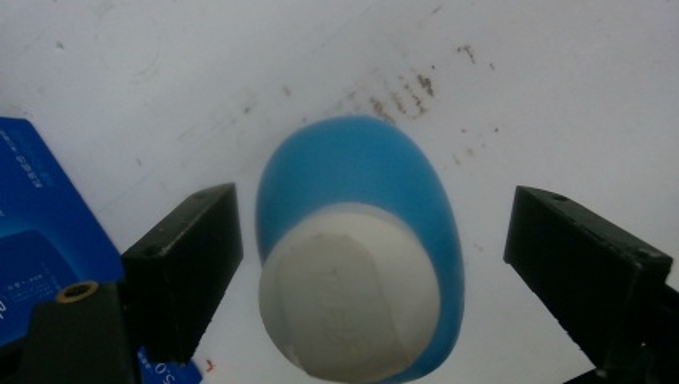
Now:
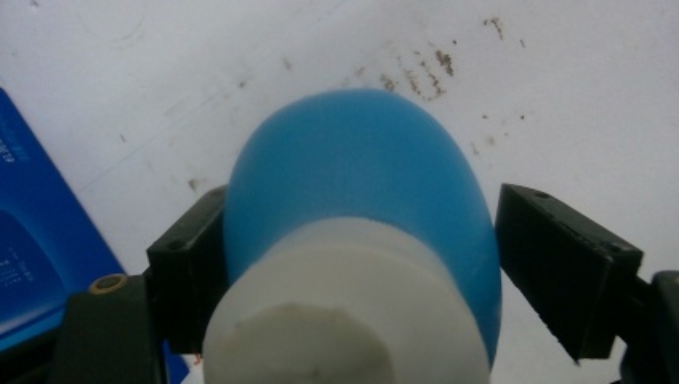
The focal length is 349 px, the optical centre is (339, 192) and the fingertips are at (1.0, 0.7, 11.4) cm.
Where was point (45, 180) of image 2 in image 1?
[68, 202]
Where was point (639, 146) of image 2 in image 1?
[600, 152]
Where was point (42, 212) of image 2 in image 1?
[67, 231]
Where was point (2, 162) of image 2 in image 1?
[32, 187]
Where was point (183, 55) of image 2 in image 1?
[194, 86]
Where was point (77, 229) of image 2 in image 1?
[98, 247]
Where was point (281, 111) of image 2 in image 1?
[294, 135]
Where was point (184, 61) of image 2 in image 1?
[195, 91]
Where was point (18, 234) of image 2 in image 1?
[48, 251]
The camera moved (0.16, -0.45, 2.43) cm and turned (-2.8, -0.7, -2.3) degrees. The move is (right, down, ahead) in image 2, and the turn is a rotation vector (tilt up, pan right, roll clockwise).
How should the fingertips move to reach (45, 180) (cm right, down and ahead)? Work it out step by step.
Same point in image 1: (68, 202)
Lens distortion: small
Corrected for the turn = (68, 202) rotated by (2.8, 0.7, 2.3) degrees = (75, 174)
Disparity in x = 75 - 45 = 30 px
Pixels from centre = 75 - 339 = -264 px
Depth = (focal length · move right - pixels from centre · move ahead) / disparity = (349 · 0.16 - (-264) · 2.43) / 30 = (55.84 - (-641.52)) / 30 = 697.36 / 30 = 23.2 cm
Right of the camera ≈ -19.8 cm
Down from the camera ≈ -0.8 cm
Offset = (right, down, depth) - fingertips = (-19.8, -0.8, 23.2) - (1.0, 0.7, 11.4) = (-20.8, -1.5, 11.8) cm
Between the fingers? no
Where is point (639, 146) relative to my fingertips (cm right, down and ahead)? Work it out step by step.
Same point in image 1: (600, 152)
Lens distortion: small
Corrected for the turn = (600, 152) rotated by (2.8, 0.7, 2.3) degrees = (610, 145)
Disparity in x = 610 - 639 = -29 px
Pixels from centre = 610 - 339 = 271 px
Depth = (focal length · move right - pixels from centre · move ahead) / disparity = (349 · 0.16 - 271 · 2.43) / (-29) = (55.84 - 658.53) / (-29) = -602.69 / (-29) = 20.8 cm
Right of the camera ≈ 18.1 cm
Down from the camera ≈ -2.8 cm
Offset = (right, down, depth) - fingertips = (18.1, -2.8, 20.8) - (1.0, 0.7, 11.4) = (17.1, -3.5, 9.4) cm
Between the fingers? no
